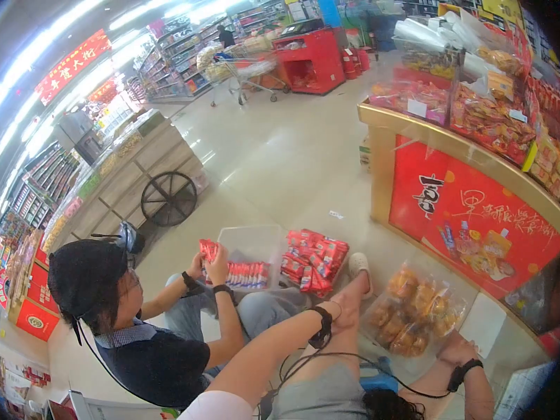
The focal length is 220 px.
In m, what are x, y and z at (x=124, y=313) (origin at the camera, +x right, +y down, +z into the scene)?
(-0.312, 0.212, 0.313)

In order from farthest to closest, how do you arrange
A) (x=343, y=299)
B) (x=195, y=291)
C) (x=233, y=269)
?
(x=233, y=269), (x=195, y=291), (x=343, y=299)

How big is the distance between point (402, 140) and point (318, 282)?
0.679m

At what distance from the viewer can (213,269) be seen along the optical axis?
0.673m

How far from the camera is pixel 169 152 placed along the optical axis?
140.7cm

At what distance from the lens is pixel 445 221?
28.31 inches

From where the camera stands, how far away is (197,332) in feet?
2.399

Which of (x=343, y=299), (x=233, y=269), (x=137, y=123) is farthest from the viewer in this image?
(x=137, y=123)

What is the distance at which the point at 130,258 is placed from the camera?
1.396 m

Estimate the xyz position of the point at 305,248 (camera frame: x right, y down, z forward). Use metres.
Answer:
(0.125, 0.190, 1.040)

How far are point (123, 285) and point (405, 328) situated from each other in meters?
0.807

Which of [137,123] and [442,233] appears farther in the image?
[137,123]

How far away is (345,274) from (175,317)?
824 millimetres

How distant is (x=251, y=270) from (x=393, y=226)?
78.3 centimetres

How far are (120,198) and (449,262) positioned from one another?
2118mm

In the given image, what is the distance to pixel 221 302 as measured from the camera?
1.984ft

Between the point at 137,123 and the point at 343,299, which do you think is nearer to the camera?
the point at 343,299

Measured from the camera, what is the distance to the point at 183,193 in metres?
1.627

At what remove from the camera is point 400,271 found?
1.942ft

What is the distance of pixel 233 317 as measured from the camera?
587mm

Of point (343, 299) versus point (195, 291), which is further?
point (195, 291)

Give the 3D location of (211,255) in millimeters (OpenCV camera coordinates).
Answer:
(-238, 161, 713)

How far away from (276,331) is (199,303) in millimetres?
565
